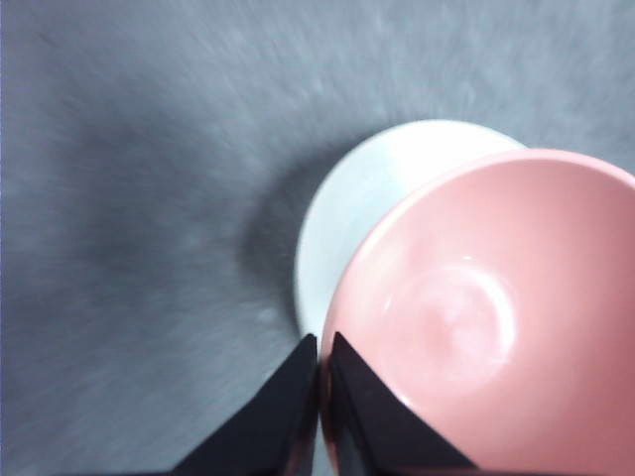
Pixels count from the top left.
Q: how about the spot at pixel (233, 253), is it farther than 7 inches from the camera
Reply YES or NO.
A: YES.
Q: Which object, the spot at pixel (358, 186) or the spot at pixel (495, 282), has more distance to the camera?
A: spot at pixel (358, 186)
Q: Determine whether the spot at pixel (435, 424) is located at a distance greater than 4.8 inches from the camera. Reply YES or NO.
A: YES.
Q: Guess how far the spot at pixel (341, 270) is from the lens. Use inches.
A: 10
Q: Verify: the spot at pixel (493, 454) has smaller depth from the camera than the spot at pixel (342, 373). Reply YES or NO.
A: NO.
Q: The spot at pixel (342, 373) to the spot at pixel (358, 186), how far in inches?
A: 7
